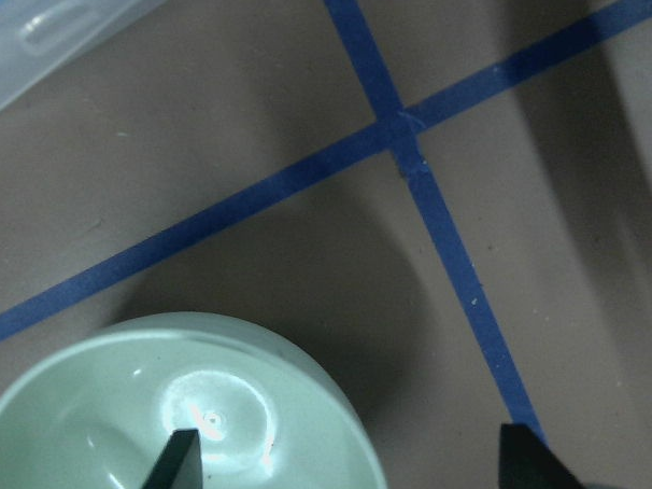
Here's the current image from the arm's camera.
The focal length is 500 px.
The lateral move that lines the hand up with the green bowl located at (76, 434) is 4.1 inches to the left.
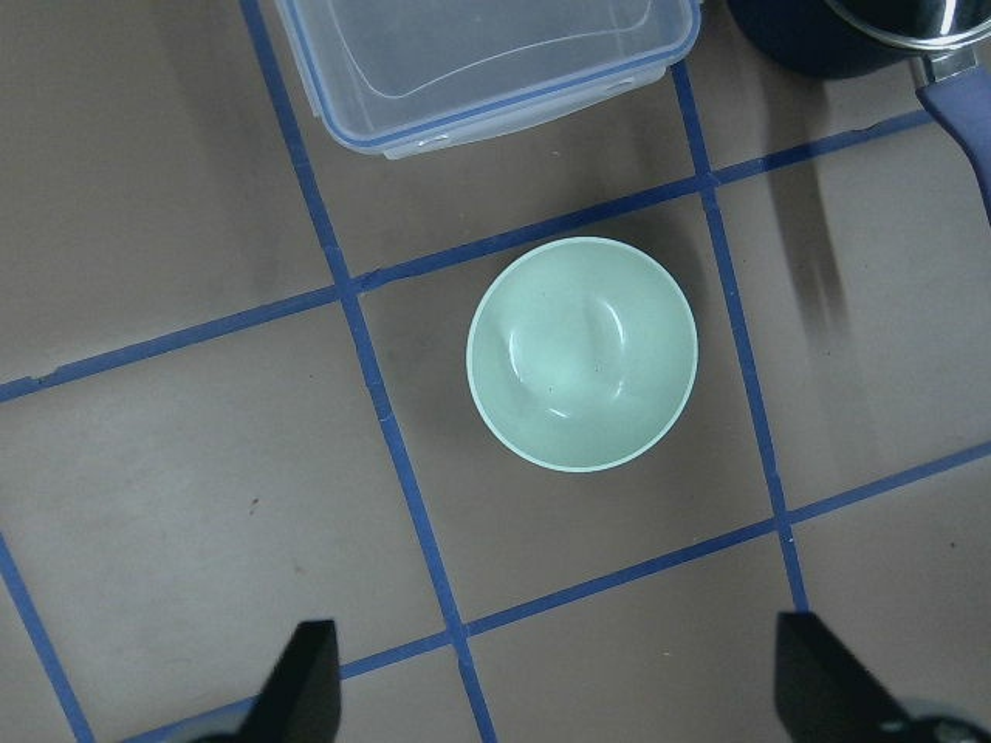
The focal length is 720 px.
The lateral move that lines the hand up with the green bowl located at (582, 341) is 1.6 inches to the right.
